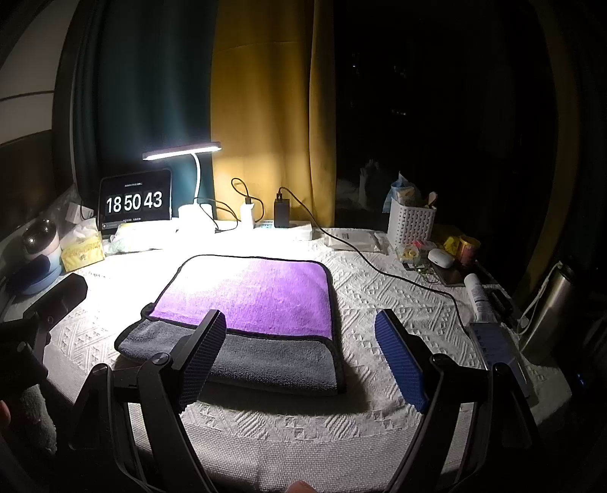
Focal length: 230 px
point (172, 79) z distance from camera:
425 mm
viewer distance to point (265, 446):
165 mm
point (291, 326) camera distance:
318 mm
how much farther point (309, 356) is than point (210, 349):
177 mm
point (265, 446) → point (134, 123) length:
811 mm
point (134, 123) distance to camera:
500 mm
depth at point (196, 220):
561 mm
